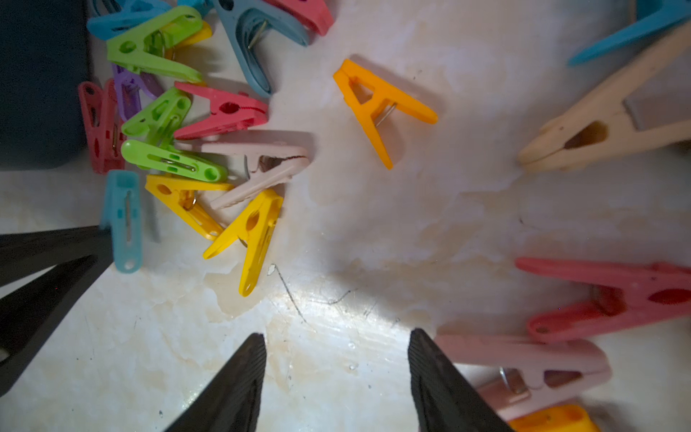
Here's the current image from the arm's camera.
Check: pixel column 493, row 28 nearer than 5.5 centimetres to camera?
No.
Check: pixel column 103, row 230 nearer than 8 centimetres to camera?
No.
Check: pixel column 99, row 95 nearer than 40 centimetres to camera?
Yes.
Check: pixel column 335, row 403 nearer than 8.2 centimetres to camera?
No.
